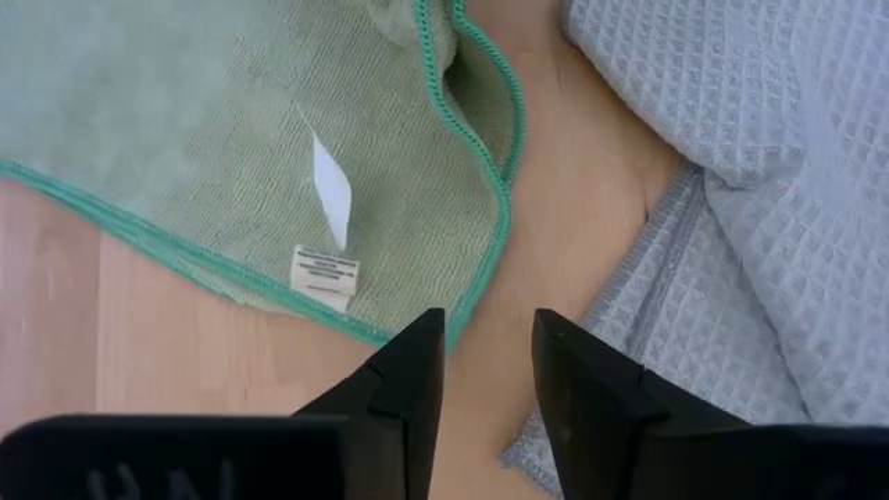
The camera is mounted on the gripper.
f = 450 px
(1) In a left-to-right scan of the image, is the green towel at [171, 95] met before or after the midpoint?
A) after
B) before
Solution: B
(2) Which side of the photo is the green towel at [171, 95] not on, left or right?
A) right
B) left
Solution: A
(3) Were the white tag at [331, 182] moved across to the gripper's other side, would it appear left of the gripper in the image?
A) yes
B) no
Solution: B
